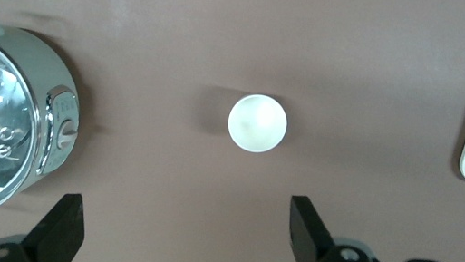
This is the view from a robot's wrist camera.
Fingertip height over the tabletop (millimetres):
384
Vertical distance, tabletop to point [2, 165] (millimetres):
89
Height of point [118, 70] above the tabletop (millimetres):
0
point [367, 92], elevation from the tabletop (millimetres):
0
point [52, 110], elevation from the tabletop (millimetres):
110
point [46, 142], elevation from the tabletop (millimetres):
119
